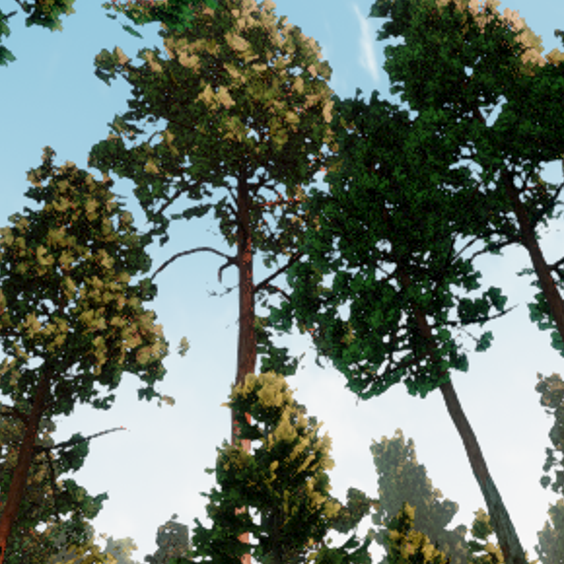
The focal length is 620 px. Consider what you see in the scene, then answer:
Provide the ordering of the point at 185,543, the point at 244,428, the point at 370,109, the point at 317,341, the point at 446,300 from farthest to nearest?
the point at 185,543
the point at 317,341
the point at 244,428
the point at 370,109
the point at 446,300

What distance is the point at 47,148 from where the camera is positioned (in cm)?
3979

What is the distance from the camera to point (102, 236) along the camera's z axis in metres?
36.5

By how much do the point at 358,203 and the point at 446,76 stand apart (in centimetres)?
671

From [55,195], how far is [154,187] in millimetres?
5823

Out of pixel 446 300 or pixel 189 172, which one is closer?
pixel 446 300

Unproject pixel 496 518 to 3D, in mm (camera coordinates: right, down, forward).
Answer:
(6072, 6528, 17143)

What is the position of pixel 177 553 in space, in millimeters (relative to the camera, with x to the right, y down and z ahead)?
(-10739, 30264, 77446)

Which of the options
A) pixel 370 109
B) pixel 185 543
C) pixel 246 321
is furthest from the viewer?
pixel 185 543

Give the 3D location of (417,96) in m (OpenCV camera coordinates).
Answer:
(5.47, -7.51, 23.84)

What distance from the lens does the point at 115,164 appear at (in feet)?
143

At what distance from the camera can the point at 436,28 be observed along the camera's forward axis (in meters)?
25.1

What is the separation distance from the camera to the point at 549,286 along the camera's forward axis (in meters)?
21.2

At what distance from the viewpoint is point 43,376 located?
33293mm

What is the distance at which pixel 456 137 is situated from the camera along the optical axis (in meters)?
21.4

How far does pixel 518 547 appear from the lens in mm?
16606

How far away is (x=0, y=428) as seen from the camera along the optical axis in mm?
66865

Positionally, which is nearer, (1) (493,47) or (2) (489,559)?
(1) (493,47)

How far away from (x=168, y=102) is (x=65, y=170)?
1284 centimetres

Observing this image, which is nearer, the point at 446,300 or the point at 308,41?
the point at 446,300

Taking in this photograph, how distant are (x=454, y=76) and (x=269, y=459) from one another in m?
18.0

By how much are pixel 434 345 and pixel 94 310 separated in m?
18.3

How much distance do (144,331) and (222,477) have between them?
8.20 meters
